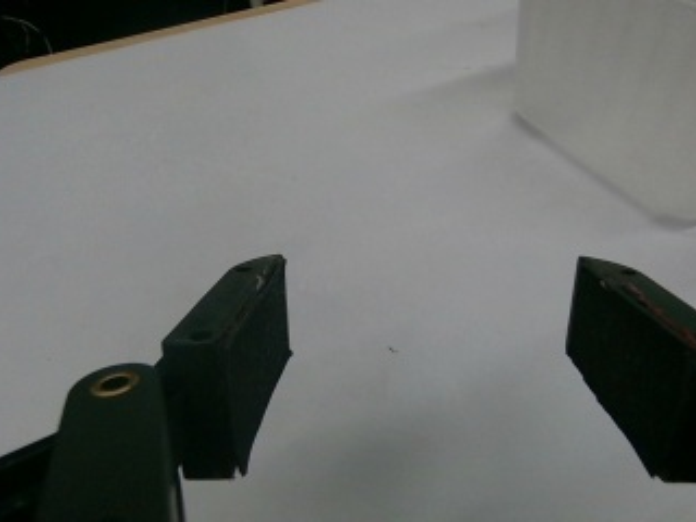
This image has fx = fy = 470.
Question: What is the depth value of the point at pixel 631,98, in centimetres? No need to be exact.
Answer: About 20 centimetres from the camera.

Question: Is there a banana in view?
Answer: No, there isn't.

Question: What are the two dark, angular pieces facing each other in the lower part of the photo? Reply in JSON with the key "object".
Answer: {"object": "gripper fingers"}

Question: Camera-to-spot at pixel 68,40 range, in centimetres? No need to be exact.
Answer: It's 155 centimetres away.

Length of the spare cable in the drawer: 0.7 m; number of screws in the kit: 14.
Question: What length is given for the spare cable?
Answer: 0.7 m

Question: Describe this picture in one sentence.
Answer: Two dark gripper fingers are held open above a mostly bare white surface, with part of a white box-like object at the upper right.

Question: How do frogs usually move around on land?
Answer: Most frogs get around on land by hopping with their strong back legs.

